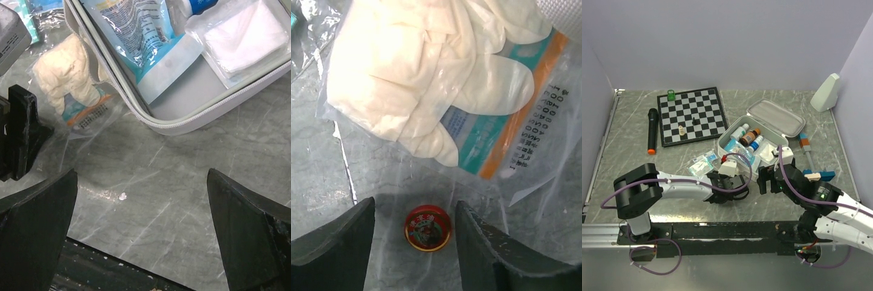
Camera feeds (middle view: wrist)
how much distance between gripper fingers and the small red round tin near (428, 229)
In centimetres, please.
1.5

